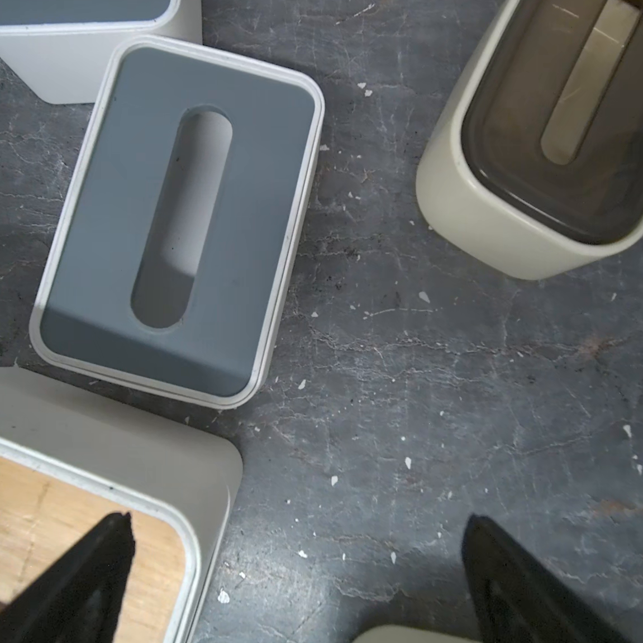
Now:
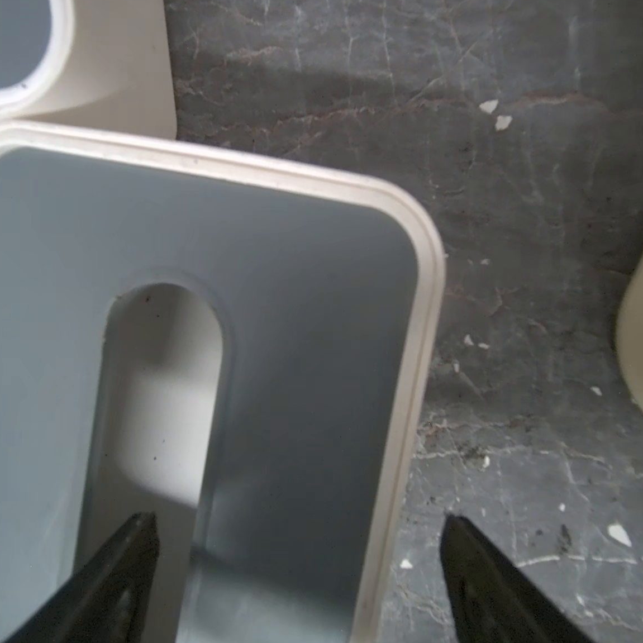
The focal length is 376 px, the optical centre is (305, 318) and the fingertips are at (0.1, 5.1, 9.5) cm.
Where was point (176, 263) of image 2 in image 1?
[213, 100]
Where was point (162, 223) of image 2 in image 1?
[209, 83]
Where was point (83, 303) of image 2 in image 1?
[167, 117]
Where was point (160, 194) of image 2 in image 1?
[210, 71]
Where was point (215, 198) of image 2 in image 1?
[232, 77]
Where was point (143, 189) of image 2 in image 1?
[203, 68]
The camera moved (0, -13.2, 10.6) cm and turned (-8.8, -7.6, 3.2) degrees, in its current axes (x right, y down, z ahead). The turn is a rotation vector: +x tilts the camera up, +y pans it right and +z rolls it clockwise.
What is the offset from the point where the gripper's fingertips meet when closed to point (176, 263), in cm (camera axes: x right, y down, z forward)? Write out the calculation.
Match in image 1: (213, 100)
Lens distortion: small, but non-square pixels can throw off triangulation
Depth by eye ≈ 9.4 cm
Right of the camera = (x − centre x) × depth / focal length = (176 − 305) × 9.4 / 376 = -3.2 cm
Down from the camera = (y − centre y) × depth / focal length = (263 − 318) × 9.4 / 376 = -1.4 cm
From the fingertips = (right, down, depth) − fingertips = (-3.2, -1.4, 9.4) − (0.1, 5.1, 9.5) = (-3.3, -6.5, -0.1) cm
If I closed now, would that point be between the fingertips? no
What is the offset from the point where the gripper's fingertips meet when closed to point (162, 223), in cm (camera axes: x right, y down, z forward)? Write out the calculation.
Match in image 1: (209, 83)
Lens distortion: small, but non-square pixels can throw off triangulation
Depth by eye ≈ 9.3 cm
Right of the camera ≈ -3.5 cm
Down from the camera ≈ -2.2 cm
From the fingertips = (right, down, depth) − fingertips = (-3.5, -2.2, 9.3) − (0.1, 5.1, 9.5) = (-3.6, -7.3, -0.2) cm
If I closed now, would that point be between the fingertips? no
